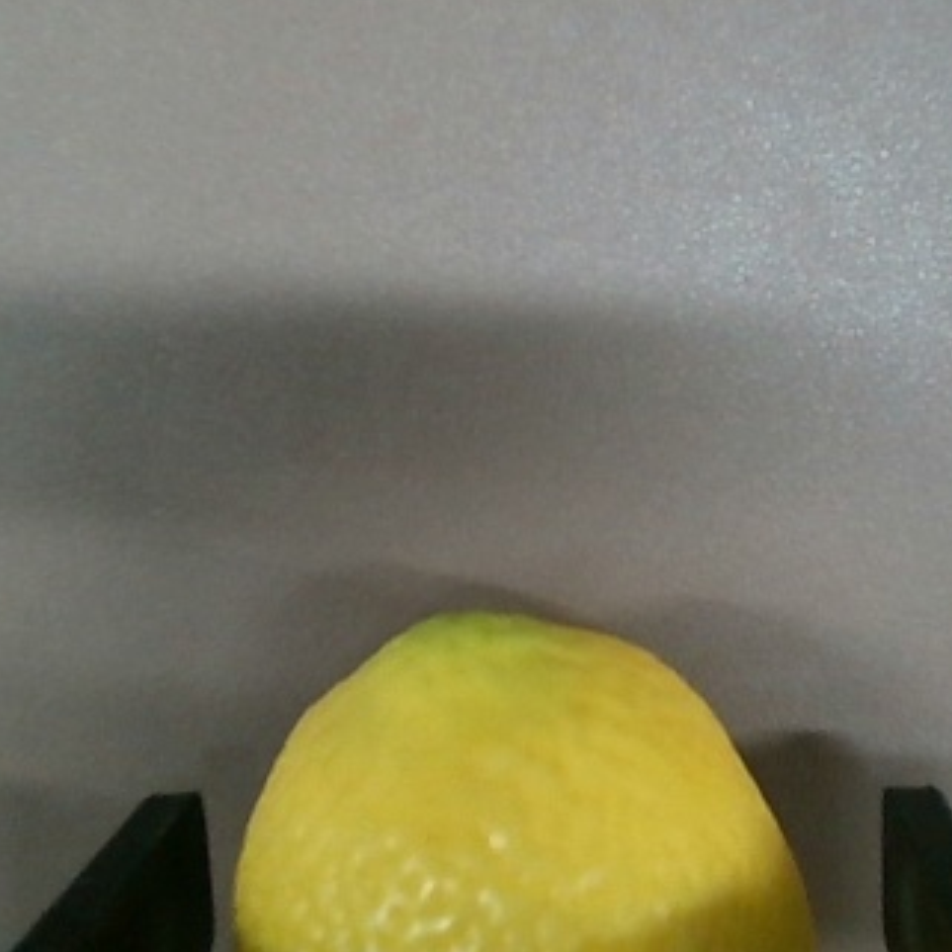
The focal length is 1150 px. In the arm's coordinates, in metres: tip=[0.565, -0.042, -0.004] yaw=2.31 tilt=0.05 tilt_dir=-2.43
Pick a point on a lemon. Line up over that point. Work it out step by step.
Lemon: at (520, 882)
Where the gripper would land: (548, 808)
Offset right in the picture ≈ 0.001 m
Offset up in the picture ≈ 0.017 m (measured parallel to the ground, though from here the point appears below the landing spot)
Picture right, in the arm's axes = (cos(yaw), sin(yaw)) = (cos(2.31), sin(2.31)) = (-0.674, 0.739)
Picture up, in the arm's axes = (-sin(yaw), cos(yaw)) = (-0.739, -0.674)
Move = offset right × picture right + offset up × picture up = 0.001 × (-0.674, 0.739) + 0.017 × (-0.739, -0.674) = (-0.013, -0.011) m
New position = tip + move = (0.565, -0.042) + (-0.013, -0.011) = (0.552, -0.053) m
Length of the move = √((-0.013)² + (-0.011)²) = 0.017 m
Lined up to begin with (within 0.02 m)? 0.017 < 0.02, so yes
